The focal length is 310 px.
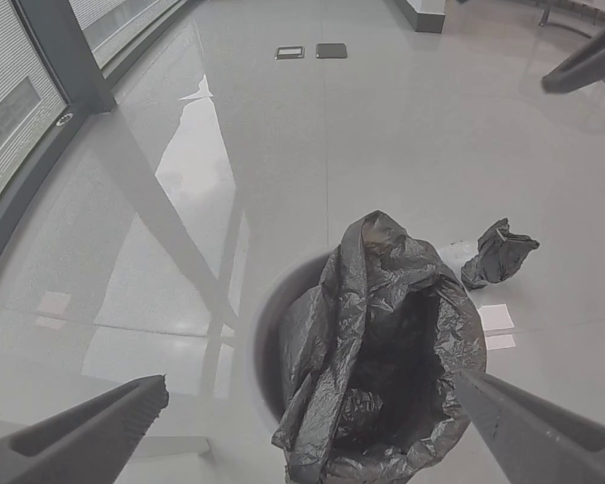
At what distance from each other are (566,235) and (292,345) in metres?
0.71

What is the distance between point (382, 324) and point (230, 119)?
2.645 ft

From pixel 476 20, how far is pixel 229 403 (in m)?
2.08

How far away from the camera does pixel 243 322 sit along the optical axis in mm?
553

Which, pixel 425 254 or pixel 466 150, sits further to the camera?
pixel 466 150

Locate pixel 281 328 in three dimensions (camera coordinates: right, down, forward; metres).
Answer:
(-0.020, 0.086, 0.302)

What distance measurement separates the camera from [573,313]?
0.50 metres

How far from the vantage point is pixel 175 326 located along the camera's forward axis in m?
0.55

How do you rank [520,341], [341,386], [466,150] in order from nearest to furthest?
[341,386] → [520,341] → [466,150]

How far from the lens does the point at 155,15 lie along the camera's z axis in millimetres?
1440

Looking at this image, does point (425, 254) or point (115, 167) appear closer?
point (425, 254)

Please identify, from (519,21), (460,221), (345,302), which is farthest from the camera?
(519,21)

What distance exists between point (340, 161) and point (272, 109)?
1.033 ft

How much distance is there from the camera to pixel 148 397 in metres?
0.09

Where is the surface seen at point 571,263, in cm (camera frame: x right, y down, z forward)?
(59.6, 5.4, 55.5)

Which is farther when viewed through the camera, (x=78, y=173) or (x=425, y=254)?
(x=78, y=173)

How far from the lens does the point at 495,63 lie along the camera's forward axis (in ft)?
3.46

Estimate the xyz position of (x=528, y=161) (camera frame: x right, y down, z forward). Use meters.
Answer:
(0.630, -0.217, 0.727)

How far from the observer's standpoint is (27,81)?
73.9 cm

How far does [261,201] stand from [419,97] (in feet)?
2.09

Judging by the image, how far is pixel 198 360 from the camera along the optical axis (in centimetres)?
51.5

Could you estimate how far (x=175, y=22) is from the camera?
5.067 feet

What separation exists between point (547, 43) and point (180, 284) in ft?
6.86
